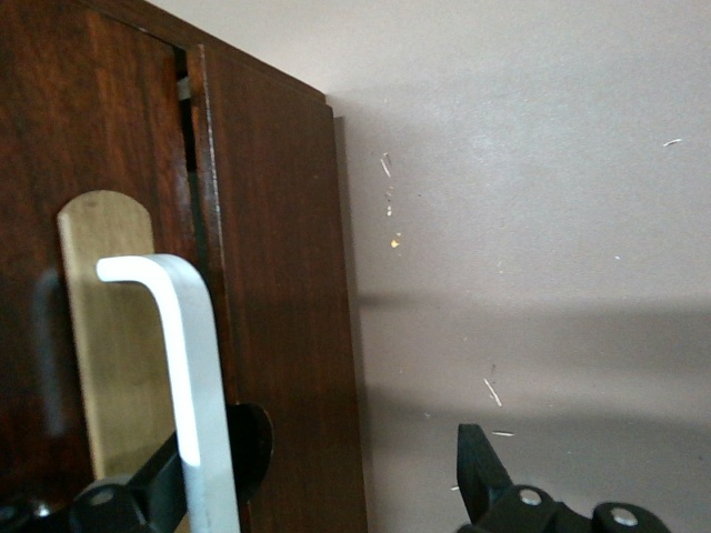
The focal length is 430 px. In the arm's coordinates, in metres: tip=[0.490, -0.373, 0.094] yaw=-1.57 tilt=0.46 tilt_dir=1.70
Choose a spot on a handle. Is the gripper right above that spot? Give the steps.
Handle: pixel (176, 285)
Where the gripper would land: (418, 352)
Gap right in the image ≈ -0.020 m
Gap up in the image ≈ 0.064 m
Image right, in the arm's axes = (cos(yaw), sin(yaw)) = (cos(-1.57), sin(-1.57)) = (0.001, -1.000)
Image up, in the arm's axes = (-sin(yaw), cos(yaw)) = (1.000, 0.001)
Move = gap right × image right + gap up × image up = -0.020 × (0.001, -1.000) + 0.064 × (1.000, 0.001) = (0.064, 0.020) m
New position = tip + move = (0.490, -0.373) + (0.064, 0.020) = (0.554, -0.353) m
Distance to move = √(0.064² + 0.020²) = 0.067 m
Lined up (within 0.02 m)? 0.067 ≥ 0.02, so no
